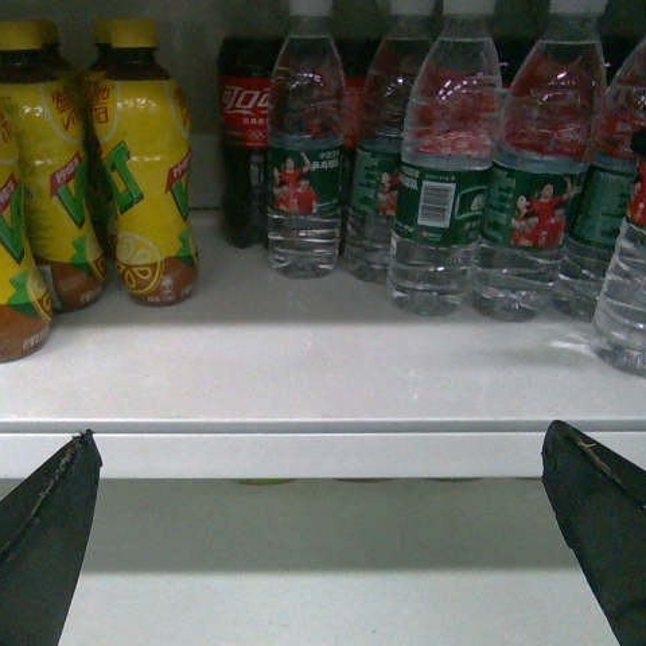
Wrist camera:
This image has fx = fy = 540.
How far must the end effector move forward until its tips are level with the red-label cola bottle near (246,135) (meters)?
0.43
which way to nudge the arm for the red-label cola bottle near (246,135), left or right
left
